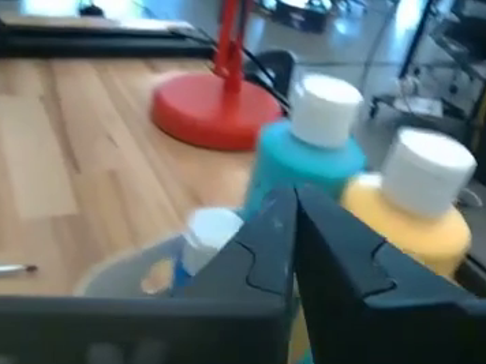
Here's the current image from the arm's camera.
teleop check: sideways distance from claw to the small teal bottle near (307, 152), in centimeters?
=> 1.0 centimeters right
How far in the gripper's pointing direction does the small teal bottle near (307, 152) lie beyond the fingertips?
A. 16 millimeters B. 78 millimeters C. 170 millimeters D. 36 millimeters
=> B. 78 millimeters
